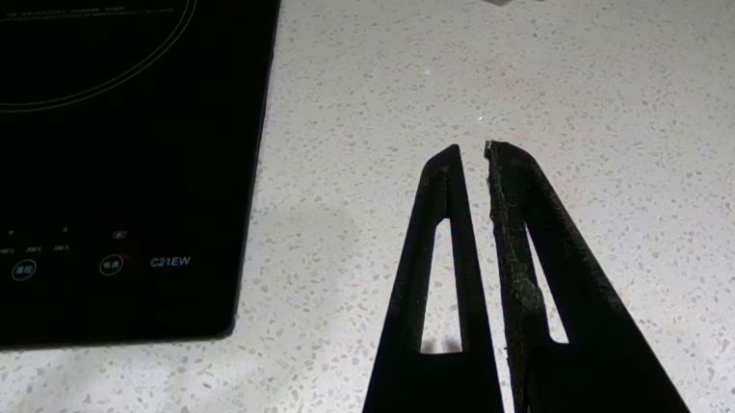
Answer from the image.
Looking at this photo, would you say pixel (332, 338) is nearer to the camera than pixel (646, 26)? True or false? True.
Looking at this photo, would you say pixel (559, 36) is nearer to the camera than pixel (600, 162)? True or false? False.
How far from the camera would you say pixel (638, 191) is? 341mm.
Give an estimate of the distance between pixel (559, 36) and pixel (316, 361). 268mm.
In the actual world, pixel (638, 191) is how far from pixel (332, 338)? 187mm.
